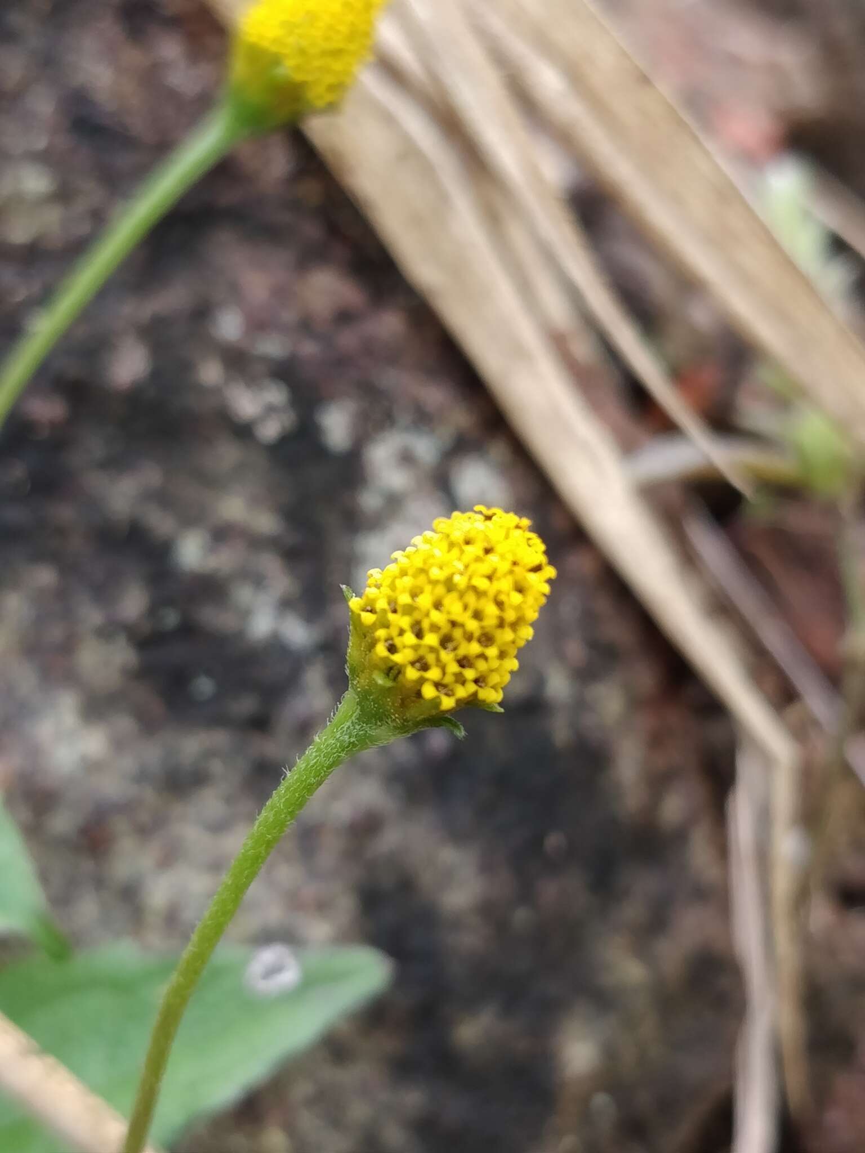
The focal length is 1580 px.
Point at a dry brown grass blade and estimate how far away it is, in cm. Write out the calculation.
Position in the image: (520, 361)
Edge pixels: (349, 98), (779, 758)
Apparent span = sqrt((779 - 349)^2 + (758 - 98)^2) = 788 px
Actual span: about 4.2 cm
Depth = focal length * actual span / apparent span = 1580 * 4.2 / 788 = 8.4 cm
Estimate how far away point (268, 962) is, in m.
0.07
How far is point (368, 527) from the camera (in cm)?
8.0
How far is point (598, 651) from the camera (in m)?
0.09
